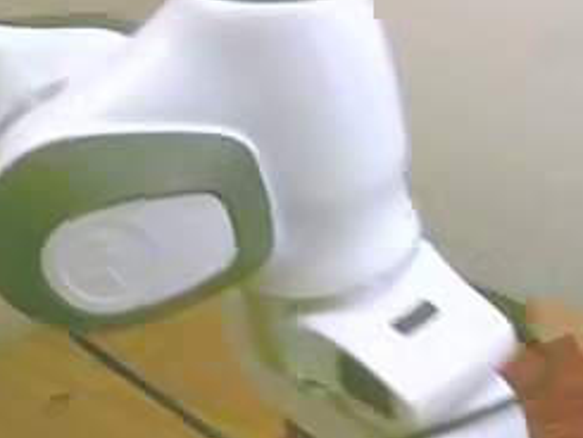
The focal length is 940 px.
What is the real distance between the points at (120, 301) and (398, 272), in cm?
12.3
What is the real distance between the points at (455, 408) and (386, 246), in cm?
7.4
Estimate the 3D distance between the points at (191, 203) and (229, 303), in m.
0.177
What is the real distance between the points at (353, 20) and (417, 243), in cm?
11.7
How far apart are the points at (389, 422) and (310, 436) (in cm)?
10.7
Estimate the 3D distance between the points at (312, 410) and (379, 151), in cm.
16.9
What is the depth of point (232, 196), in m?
0.359
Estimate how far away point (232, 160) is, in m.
0.357
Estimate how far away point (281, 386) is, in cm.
50.8
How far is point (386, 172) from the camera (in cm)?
40.6
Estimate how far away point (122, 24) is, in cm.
47.2
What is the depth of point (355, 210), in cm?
39.7
